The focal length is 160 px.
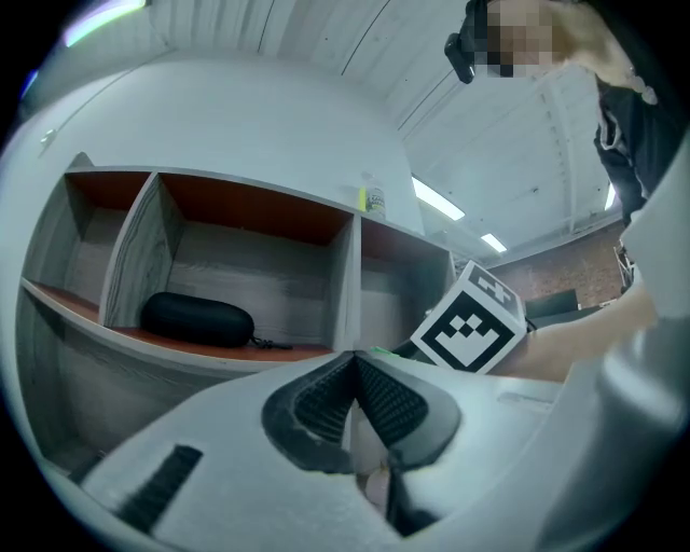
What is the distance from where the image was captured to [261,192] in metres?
0.195

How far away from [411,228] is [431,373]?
20.31 inches

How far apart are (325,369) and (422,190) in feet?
6.422

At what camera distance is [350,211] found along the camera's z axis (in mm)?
238

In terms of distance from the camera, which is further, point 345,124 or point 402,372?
point 345,124

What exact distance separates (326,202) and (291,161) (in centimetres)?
27.4

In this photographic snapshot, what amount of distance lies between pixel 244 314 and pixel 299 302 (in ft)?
0.362

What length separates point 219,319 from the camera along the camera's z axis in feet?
0.544

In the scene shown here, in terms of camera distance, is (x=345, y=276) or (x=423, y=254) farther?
(x=423, y=254)

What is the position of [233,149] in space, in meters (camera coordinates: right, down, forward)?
(-0.293, -0.320, 0.304)

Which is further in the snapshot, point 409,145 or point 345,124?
point 409,145

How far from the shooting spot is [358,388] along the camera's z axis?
98 mm

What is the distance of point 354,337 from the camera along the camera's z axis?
0.630ft

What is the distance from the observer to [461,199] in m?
2.105

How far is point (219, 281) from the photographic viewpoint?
243mm

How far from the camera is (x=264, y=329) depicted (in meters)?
0.257

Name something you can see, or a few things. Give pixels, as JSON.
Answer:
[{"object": "black case", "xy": [197, 319]}]

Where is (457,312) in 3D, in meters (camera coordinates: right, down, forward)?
(0.080, 0.028, 0.104)
